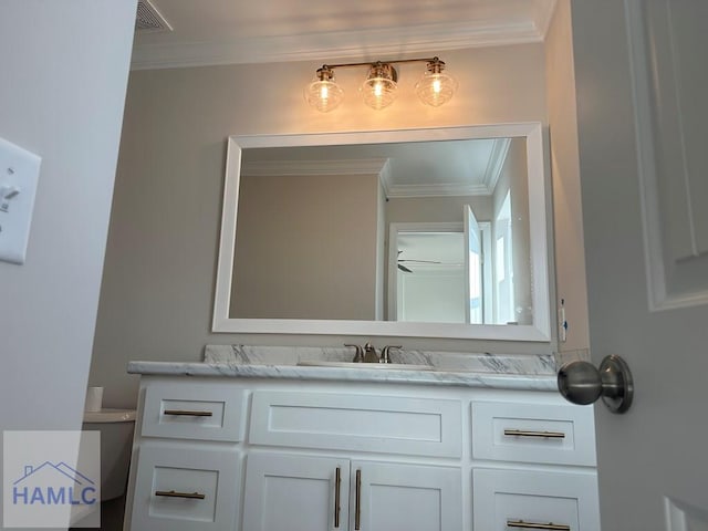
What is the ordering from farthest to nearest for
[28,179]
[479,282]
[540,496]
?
[479,282]
[540,496]
[28,179]

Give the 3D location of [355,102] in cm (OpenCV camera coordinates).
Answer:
(1, -77, 222)

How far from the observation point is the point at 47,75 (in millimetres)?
475

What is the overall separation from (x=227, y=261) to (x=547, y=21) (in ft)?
5.73

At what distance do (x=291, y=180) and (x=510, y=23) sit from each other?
1206 mm

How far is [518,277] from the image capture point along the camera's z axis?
1.97 m

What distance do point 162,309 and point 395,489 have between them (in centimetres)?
139

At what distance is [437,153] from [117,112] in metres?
1.70

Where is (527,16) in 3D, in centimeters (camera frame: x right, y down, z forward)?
(76, -109, 206)

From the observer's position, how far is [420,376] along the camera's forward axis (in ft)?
4.41

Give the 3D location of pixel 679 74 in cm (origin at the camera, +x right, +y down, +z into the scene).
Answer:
(29, -17, 42)

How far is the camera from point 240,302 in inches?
84.0

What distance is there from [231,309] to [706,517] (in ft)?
6.42

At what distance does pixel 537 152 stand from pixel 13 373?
6.62 ft

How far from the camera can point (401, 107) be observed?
7.14ft

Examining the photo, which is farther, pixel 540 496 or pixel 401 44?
pixel 401 44

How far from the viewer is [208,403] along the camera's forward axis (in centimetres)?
145

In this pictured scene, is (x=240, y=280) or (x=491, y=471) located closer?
(x=491, y=471)

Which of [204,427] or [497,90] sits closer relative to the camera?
[204,427]

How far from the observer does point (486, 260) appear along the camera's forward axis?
80.0 inches

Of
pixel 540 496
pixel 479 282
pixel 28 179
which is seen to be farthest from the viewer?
pixel 479 282

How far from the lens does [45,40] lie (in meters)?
0.47

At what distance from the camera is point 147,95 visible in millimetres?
2410
